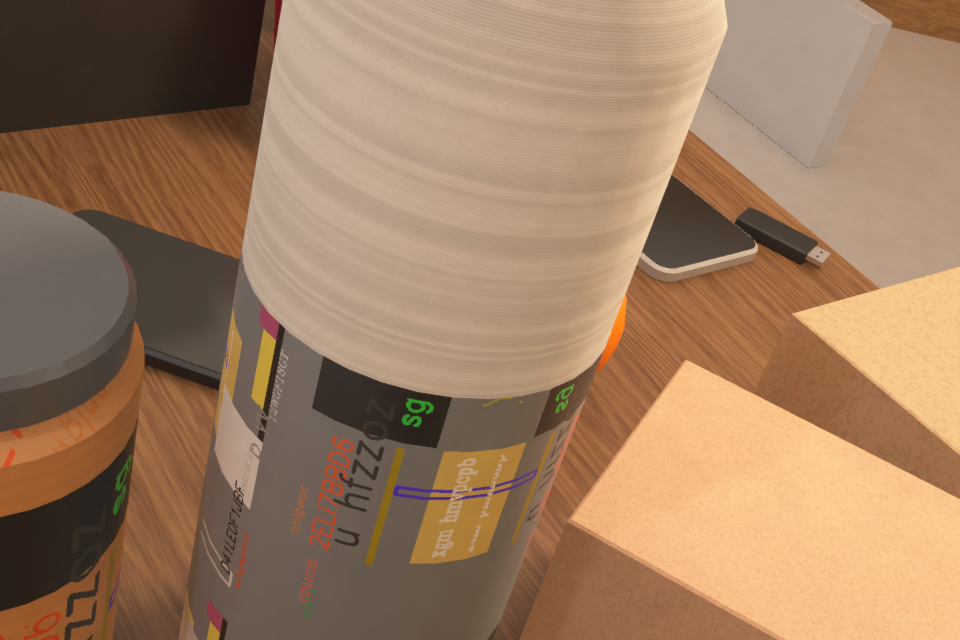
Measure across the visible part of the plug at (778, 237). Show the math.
Real size ≈ 5.1 cm
Edges: (738, 216), (825, 262)
Size in the image = √((825 - 738)² + (262 - 216)²) = 98 px
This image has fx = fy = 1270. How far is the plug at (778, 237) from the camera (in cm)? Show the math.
Depth = focal length · real size / size in the image = 1270 · 5.1 / 98 = 66.1 cm
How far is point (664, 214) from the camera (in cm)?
65.8
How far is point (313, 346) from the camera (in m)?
0.27
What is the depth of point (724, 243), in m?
0.65
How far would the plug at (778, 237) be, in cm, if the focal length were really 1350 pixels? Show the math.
Depth = focal length · real size / size in the image = 1350 · 5.1 / 98 = 70.3 cm
